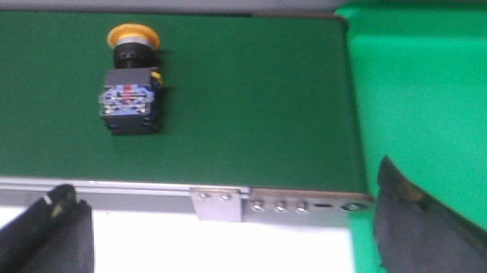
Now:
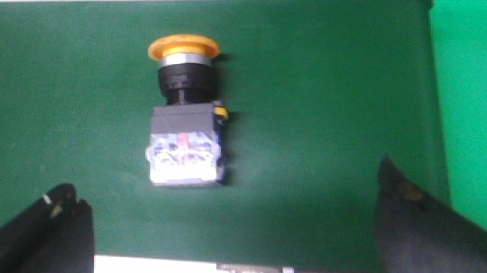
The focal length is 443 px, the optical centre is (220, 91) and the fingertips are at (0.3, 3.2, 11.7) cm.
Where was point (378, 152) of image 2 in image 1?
[295, 120]
